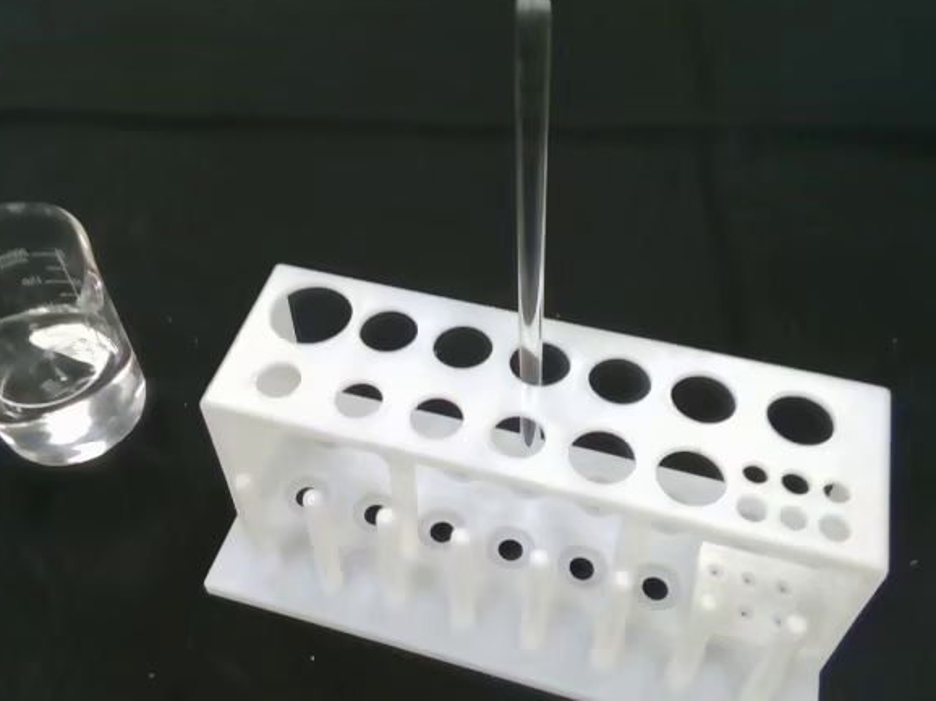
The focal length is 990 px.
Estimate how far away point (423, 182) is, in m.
0.544
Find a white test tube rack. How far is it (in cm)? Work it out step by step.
Pixel: (617, 578)
Endpoints: (213, 437), (884, 575)
Apparent span = sqrt((884 - 213)^2 + (575 - 437)^2) = 685 px
Physical span: about 22.5 cm
Distance = focal length * physical span / apparent span = 990 * 22.5 / 685 = 32.5 cm
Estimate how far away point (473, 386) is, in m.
0.344
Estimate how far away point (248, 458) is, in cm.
37.1
